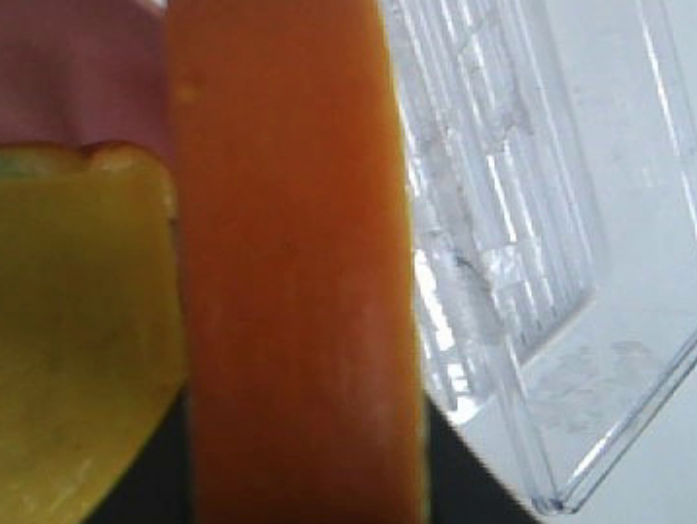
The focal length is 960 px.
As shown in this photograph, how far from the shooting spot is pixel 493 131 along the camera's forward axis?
1.121ft

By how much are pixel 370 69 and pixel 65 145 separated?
136mm

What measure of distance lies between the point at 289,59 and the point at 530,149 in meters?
0.295

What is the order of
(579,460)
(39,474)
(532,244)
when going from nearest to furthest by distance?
(39,474) → (579,460) → (532,244)

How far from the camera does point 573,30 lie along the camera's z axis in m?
0.377

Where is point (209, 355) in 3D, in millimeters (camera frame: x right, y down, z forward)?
(-10, 7, 72)

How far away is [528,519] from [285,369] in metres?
0.029

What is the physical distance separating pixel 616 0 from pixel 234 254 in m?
0.303

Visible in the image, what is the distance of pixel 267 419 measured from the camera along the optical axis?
72 mm

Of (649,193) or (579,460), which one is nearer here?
(579,460)

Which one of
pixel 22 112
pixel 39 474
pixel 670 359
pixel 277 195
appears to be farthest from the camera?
pixel 670 359

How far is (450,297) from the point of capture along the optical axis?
10.66 inches

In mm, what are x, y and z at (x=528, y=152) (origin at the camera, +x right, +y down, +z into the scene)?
(66, -40, 358)

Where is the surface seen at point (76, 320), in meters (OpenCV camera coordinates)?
(-0.051, 0.011, 0.178)

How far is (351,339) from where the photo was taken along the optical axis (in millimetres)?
73

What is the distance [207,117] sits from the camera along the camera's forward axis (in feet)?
0.235

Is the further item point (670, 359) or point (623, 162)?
point (623, 162)

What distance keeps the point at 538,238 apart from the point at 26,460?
0.233 m

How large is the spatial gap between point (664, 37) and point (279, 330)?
0.293 metres

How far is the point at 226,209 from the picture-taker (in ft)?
0.233

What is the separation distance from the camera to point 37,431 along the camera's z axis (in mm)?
172

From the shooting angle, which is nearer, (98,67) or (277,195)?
(277,195)

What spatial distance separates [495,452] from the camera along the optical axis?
0.948 feet
